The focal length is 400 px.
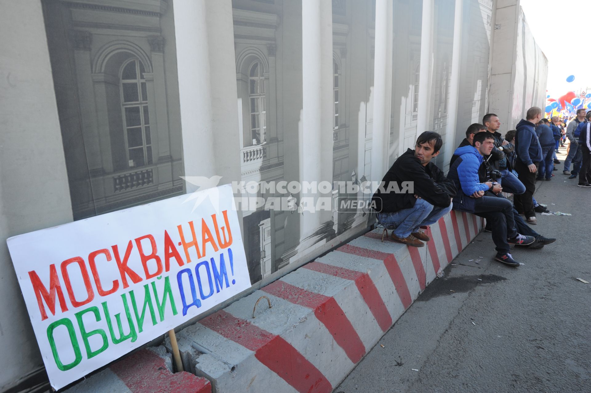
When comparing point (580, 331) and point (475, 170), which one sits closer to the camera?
point (580, 331)

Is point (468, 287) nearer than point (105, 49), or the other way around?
point (105, 49)

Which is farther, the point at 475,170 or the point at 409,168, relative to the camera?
the point at 475,170

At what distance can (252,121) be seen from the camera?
9.85 feet

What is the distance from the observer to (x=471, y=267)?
17.1 ft

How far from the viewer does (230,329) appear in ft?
8.75

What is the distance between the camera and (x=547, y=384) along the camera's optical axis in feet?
9.80

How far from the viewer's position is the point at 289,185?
11.5 ft

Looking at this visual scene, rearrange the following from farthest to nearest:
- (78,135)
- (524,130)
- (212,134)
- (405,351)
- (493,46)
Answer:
(493,46) → (524,130) → (405,351) → (212,134) → (78,135)

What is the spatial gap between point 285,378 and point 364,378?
0.84 m

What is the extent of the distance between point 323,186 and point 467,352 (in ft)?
6.34

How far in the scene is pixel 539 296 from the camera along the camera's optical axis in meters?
4.37

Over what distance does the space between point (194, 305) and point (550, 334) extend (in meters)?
3.22

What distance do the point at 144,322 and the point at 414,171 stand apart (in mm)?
3037

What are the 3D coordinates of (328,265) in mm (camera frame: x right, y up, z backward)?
(311, -638, -3736)

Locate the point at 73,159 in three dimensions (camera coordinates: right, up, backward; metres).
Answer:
(-1.12, 0.19, -2.02)

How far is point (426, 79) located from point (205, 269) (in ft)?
16.0

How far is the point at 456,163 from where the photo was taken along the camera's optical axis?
18.0 ft

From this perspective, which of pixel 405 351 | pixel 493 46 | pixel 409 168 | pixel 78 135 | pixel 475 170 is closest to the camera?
pixel 78 135

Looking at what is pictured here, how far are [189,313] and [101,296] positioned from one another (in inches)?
21.7

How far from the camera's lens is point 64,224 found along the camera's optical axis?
75.3 inches

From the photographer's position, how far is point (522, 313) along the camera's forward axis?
13.1 feet

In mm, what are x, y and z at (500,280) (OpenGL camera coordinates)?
(2445, -1004, -4781)
